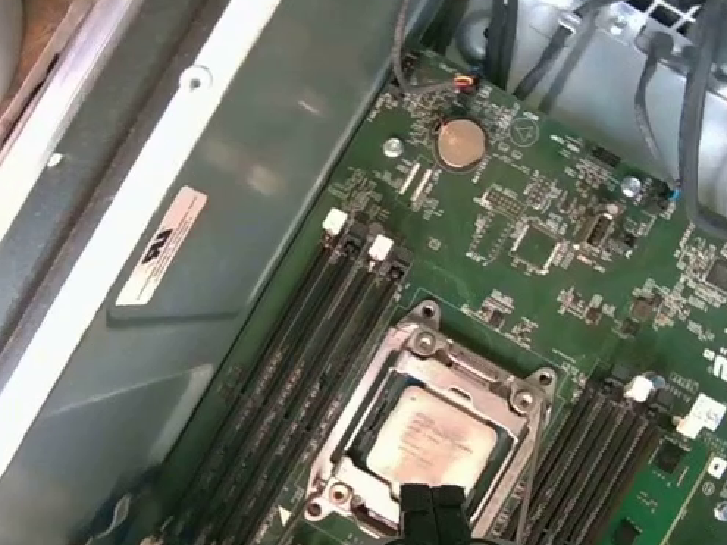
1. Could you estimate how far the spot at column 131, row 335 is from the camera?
14.5cm
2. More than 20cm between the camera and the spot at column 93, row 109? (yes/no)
no
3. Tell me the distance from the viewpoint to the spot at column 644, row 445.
22.6cm
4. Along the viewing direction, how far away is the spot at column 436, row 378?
23.1cm
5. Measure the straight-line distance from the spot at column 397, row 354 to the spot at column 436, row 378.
1.9cm
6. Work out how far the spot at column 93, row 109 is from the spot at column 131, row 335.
6.6cm
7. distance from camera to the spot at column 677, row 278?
23.5cm
